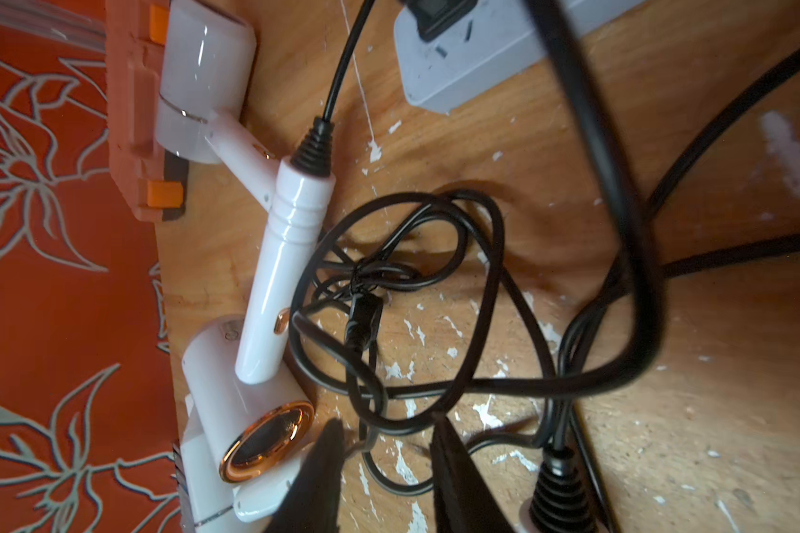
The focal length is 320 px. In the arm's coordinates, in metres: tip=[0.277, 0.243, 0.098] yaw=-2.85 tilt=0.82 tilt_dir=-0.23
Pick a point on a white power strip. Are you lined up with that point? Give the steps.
White power strip: pixel (489, 46)
Going straight down, the gripper lands at: (508, 352)
Error right in the picture ≈ -0.001 m
Error up in the picture ≈ 0.123 m
Picture right, in the arm's axes = (cos(yaw), sin(yaw)) = (cos(-2.85), sin(-2.85)) = (-0.958, -0.287)
Picture up, in the arm's axes = (-sin(yaw), cos(yaw)) = (0.287, -0.958)
Move = error right · picture right + error up · picture up = -0.001 · (-0.958, -0.287) + 0.123 · (0.287, -0.958) = (0.036, -0.118) m
Target = tip + move = (0.277, 0.243) + (0.036, -0.118) = (0.313, 0.125) m
Distance to move = √(0.036² + (-0.118)²) = 0.123 m
Lined up (within 0.02 m)? 0.123 ≥ 0.02, so no
